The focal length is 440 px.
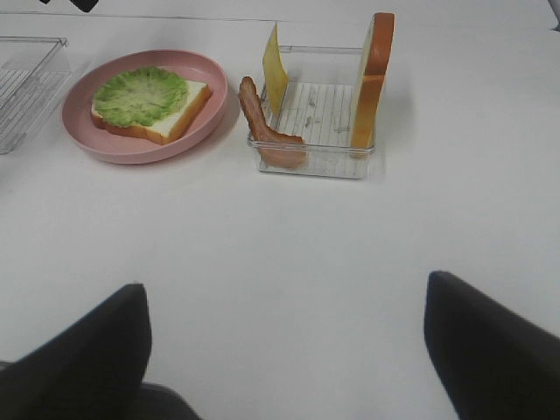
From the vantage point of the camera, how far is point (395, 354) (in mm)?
351

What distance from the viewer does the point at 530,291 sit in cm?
38.0

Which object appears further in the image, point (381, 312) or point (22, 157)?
point (22, 157)

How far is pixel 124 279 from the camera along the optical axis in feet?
1.344

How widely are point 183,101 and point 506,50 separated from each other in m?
0.452

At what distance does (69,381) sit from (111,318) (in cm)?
1.9

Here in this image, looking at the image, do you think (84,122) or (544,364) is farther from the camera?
(84,122)

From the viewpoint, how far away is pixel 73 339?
0.288 feet

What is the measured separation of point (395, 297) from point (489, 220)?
131 millimetres

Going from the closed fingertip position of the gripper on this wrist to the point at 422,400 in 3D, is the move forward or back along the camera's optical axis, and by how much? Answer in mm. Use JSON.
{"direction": "forward", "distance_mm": 208}

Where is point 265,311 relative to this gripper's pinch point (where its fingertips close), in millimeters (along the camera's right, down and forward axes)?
(-13, 72, 260)

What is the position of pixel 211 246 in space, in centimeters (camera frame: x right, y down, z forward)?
(-6.7, 5.2, 42.9)

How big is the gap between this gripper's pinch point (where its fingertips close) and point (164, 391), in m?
0.269

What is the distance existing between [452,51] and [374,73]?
27.4 centimetres

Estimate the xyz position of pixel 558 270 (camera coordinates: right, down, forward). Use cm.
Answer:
(24.7, 6.9, 39.2)

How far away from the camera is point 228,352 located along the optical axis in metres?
0.360

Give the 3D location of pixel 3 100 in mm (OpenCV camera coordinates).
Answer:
(-380, -128, 608)

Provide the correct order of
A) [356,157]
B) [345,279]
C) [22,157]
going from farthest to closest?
1. [22,157]
2. [356,157]
3. [345,279]

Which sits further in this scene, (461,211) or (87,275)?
(461,211)

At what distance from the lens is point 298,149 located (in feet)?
1.476

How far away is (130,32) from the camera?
0.705 m

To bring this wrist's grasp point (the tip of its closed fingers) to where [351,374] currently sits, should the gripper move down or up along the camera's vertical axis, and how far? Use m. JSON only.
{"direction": "down", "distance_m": 0.110}

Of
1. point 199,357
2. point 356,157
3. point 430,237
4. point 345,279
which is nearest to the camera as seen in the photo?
point 199,357

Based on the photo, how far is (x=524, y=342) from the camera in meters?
0.081

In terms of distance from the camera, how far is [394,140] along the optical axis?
513 mm

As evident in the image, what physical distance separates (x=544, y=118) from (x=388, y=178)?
0.215 metres

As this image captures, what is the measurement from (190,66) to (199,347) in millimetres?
393
